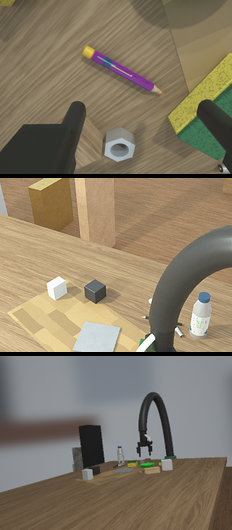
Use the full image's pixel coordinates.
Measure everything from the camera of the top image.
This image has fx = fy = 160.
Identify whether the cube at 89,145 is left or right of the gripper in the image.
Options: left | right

left

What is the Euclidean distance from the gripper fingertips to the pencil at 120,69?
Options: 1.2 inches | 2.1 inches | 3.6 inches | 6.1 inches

2.1 inches

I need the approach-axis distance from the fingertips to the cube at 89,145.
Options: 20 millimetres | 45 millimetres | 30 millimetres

30 millimetres

